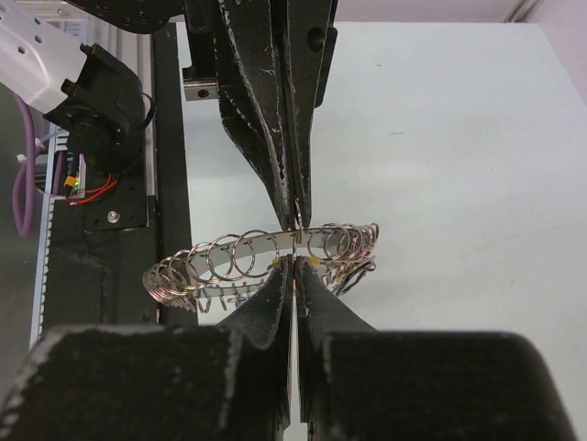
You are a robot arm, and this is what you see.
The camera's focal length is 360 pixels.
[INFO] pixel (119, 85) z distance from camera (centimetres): 35.7
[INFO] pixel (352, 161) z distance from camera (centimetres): 51.6
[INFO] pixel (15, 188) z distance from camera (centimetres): 43.0
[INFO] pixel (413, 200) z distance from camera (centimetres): 50.5
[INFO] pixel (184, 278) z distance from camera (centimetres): 18.6
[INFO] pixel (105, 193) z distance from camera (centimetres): 43.7
